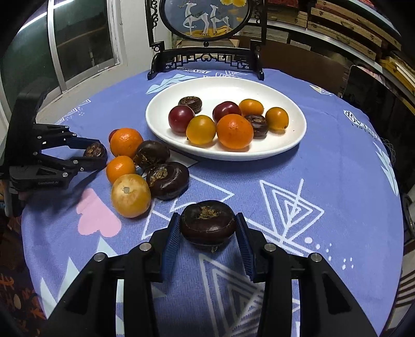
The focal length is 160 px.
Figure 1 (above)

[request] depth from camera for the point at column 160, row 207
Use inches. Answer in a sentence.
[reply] In camera coordinates, the point at column 160, row 207 has a depth of 6.1 inches.
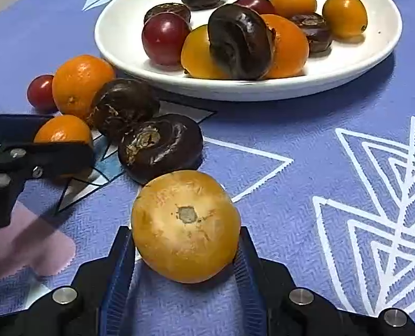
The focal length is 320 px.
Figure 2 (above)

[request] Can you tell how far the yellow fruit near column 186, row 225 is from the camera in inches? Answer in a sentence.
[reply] Relative to the camera, the yellow fruit near column 186, row 225 sits at a depth of 4.3 inches.
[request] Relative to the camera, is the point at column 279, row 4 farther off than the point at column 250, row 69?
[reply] Yes
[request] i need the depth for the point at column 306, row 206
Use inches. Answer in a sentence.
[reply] From where the picture was taken, the point at column 306, row 206 is about 5.9 inches away.
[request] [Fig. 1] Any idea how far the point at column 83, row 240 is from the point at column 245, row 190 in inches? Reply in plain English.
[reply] Straight-line distance, the point at column 83, row 240 to the point at column 245, row 190: 7.5 inches.
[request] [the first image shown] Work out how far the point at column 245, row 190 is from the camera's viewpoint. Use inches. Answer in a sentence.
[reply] Seen from the camera, the point at column 245, row 190 lies at a depth of 6.6 inches.
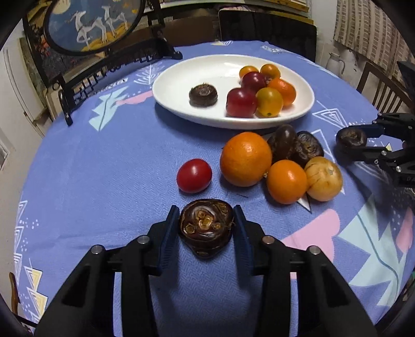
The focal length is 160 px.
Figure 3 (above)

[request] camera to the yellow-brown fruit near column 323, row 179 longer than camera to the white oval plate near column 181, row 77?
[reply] No
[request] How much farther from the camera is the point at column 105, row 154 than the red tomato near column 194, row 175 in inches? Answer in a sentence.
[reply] Subtracting the depth of the red tomato near column 194, row 175 from that of the point at column 105, row 154 gives 2.3 inches.
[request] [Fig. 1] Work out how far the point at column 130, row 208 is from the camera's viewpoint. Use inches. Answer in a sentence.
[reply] The photo places the point at column 130, row 208 at a depth of 5.1 inches.
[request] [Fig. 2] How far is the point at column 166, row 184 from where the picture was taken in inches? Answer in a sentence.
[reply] From the lens, the point at column 166, row 184 is about 4.7 inches away.
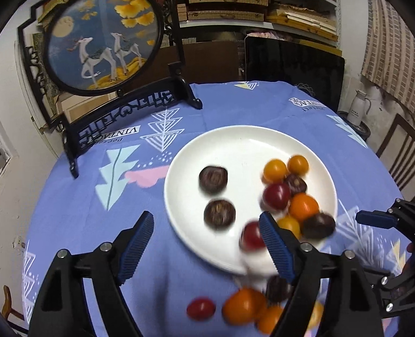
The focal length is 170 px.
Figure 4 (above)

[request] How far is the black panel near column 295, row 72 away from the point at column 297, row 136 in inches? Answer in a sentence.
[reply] The black panel near column 295, row 72 and the point at column 297, row 136 are 39.8 inches apart.
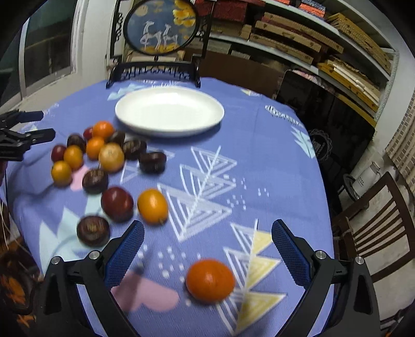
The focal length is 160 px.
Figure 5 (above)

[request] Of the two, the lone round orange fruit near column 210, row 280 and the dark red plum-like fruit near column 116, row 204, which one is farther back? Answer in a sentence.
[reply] Of the pair the lone round orange fruit near column 210, row 280 and the dark red plum-like fruit near column 116, row 204, the one farther out is the dark red plum-like fruit.
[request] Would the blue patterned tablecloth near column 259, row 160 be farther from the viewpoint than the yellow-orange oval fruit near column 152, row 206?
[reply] Yes
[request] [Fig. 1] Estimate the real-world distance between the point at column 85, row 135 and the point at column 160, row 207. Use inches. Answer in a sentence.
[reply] The 3D distance between the point at column 85, row 135 and the point at column 160, row 207 comes to 10.1 inches.
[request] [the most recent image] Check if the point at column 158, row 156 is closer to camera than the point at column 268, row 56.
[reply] Yes
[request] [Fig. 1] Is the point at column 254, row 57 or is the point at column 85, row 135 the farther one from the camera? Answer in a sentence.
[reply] Depth comparison of the point at column 254, row 57 and the point at column 85, row 135: the farther is the point at column 254, row 57.
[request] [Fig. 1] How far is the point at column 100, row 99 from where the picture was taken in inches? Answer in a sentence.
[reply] The camera depth at the point at column 100, row 99 is 14.4 inches.
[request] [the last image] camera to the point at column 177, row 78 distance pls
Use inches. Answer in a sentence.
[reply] The distance between the lens and the point at column 177, row 78 is 23.4 inches.
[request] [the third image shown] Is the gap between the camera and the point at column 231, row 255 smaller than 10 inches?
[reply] Yes
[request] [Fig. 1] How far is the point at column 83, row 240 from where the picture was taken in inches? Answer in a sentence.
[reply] The camera is separated from the point at column 83, row 240 by 4.9 inches.
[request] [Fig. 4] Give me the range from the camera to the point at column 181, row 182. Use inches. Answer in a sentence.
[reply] From the look of it, the point at column 181, row 182 is 9.4 inches from the camera.
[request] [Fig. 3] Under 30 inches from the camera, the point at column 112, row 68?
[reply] Yes
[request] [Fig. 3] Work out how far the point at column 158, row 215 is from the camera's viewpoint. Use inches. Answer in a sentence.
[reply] From the look of it, the point at column 158, row 215 is 5.3 inches from the camera.
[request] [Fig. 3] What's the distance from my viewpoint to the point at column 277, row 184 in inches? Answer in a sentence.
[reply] The camera sees the point at column 277, row 184 at a depth of 4.4 inches.
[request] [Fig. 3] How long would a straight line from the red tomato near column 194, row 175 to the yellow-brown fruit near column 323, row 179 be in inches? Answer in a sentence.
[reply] The actual distance between the red tomato near column 194, row 175 and the yellow-brown fruit near column 323, row 179 is close to 4.3 inches.
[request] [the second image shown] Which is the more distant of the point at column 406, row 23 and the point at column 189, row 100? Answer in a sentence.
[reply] Between the point at column 406, row 23 and the point at column 189, row 100, the object deeper in the scene is the point at column 406, row 23.
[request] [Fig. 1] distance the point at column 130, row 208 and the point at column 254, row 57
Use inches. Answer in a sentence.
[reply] Taking depth into account, the point at column 130, row 208 and the point at column 254, row 57 are 22.5 inches apart.
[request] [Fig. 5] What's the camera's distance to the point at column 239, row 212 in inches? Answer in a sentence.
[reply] Along the camera's viewing axis, the point at column 239, row 212 is 8.3 inches out.
